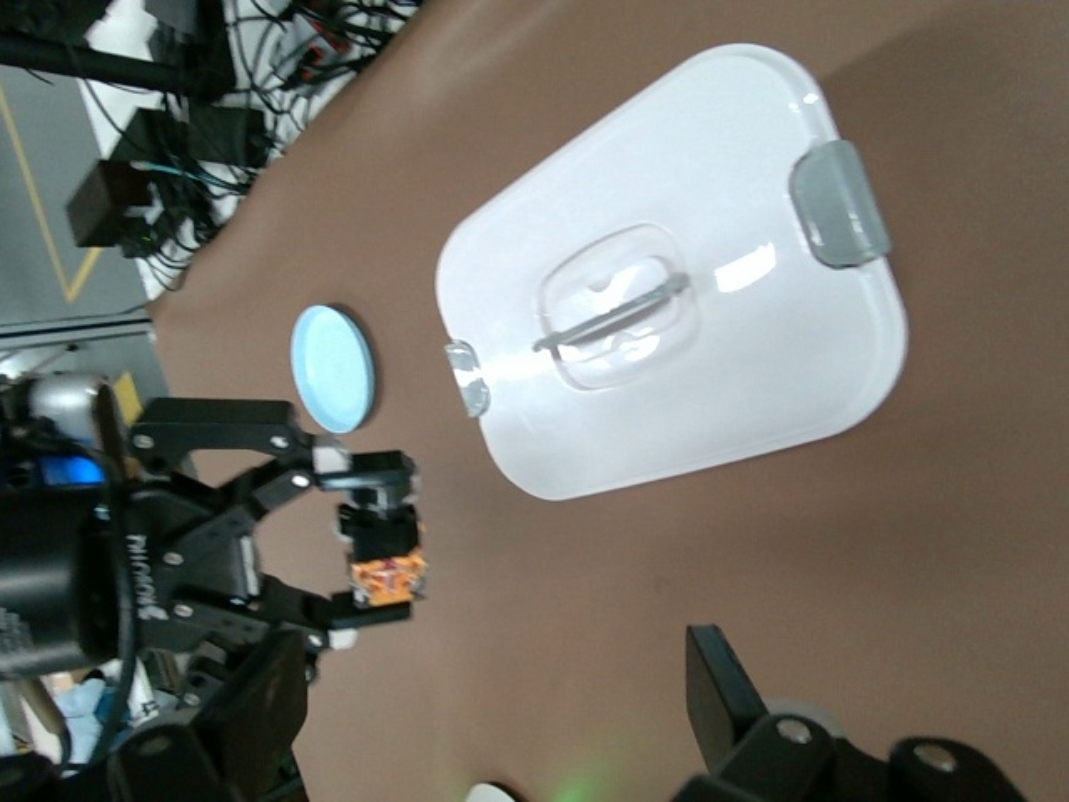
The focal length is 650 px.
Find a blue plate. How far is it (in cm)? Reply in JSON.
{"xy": [331, 363], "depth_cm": 92.3}
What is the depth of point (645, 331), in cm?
43.0
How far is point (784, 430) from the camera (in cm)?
38.5
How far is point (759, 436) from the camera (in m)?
0.395
